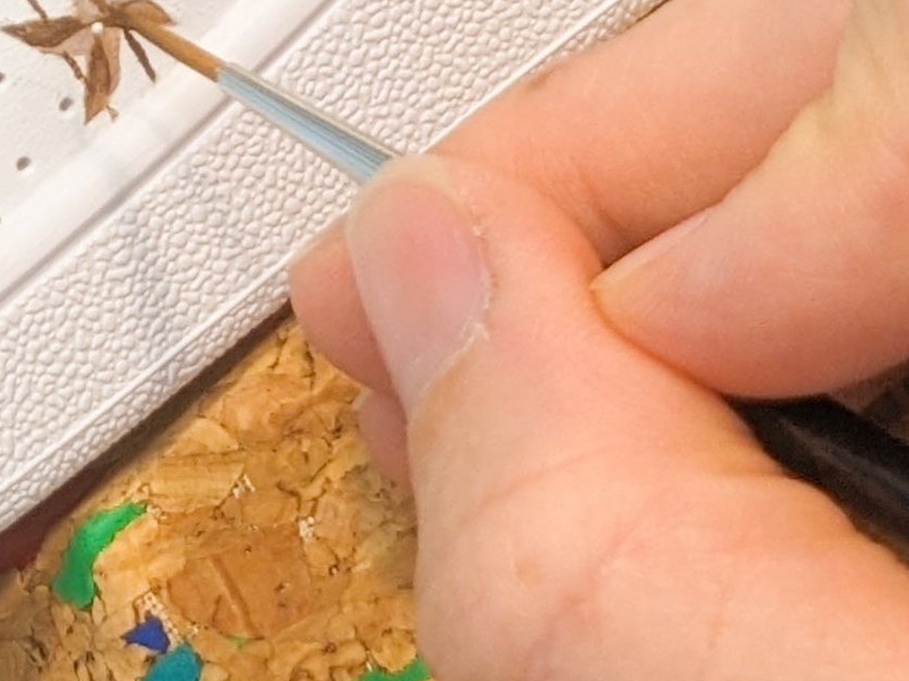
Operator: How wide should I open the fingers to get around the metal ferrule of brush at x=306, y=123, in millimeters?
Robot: 3mm
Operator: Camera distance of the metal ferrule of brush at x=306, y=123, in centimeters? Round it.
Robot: 17cm
